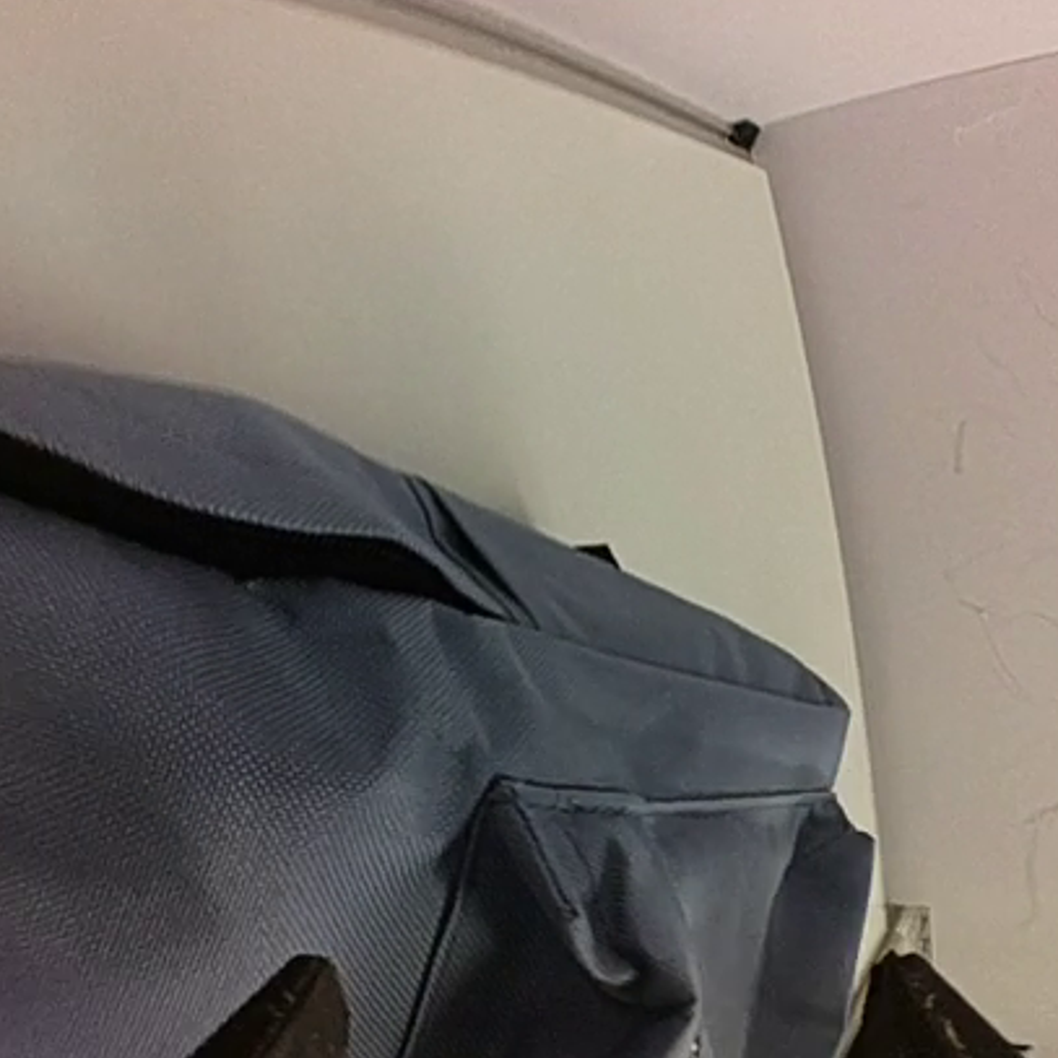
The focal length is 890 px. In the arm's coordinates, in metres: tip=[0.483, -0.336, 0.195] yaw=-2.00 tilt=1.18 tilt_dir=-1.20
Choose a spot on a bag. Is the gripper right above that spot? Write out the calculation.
Bag: at (139, 617)
Going straight down, the gripper lands at: (21, 852)
Offset right in the image: about -0.026 m (as if seen from straight overhead; perspective puts the point's pixel right of the landing spot)
Offset up in the image: about 0.047 m
Image right, in the arm's axes = (cos(yaw), sin(yaw)) = (cos(-2.00), sin(-2.00)) = (-0.416, -0.909)
Image up, in the arm's axes = (-sin(yaw), cos(yaw)) = (0.909, -0.416)
Move = offset right * image right + offset up * image up = -0.026 * (-0.416, -0.909) + 0.047 * (0.909, -0.416) = (0.054, 0.004) m
New position = tip + move = (0.483, -0.336) + (0.054, 0.004) = (0.537, -0.332) m
Length of the move = sqrt(0.054^2 + 0.004^2) = 0.054 m
Lined up (within 0.02 m)? 0.054 >= 0.02, so no
